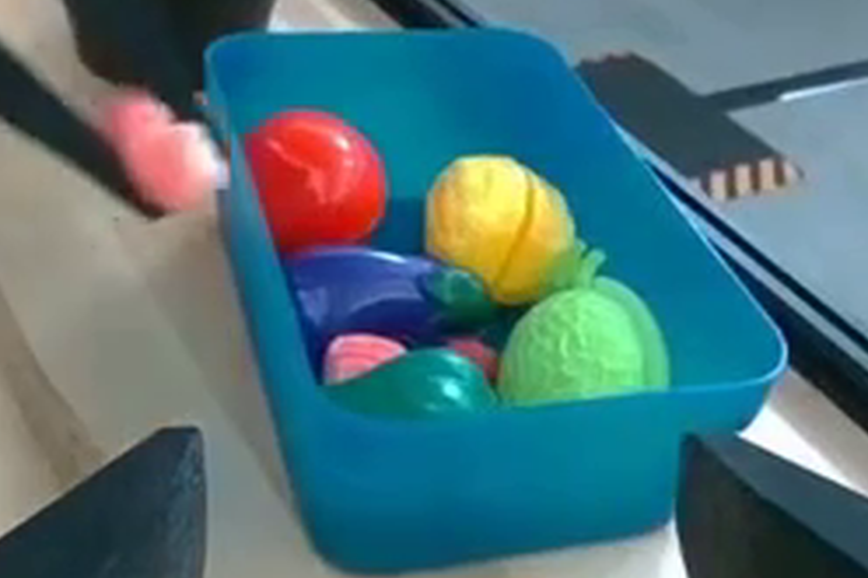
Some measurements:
The camera is separated from the fruit at (498,218) by 367 mm.
The camera is separated from the teal-blue rectangular plastic tub by 277 mm.
The camera is separated from the bright green rounded toy at (586,352) by 314 mm.
The estimated width of the fruit at (498,218) is 49 mm.
Taking depth into account, the fruit at (498,218) and the bright green rounded toy at (586,352) are 69 mm apart.
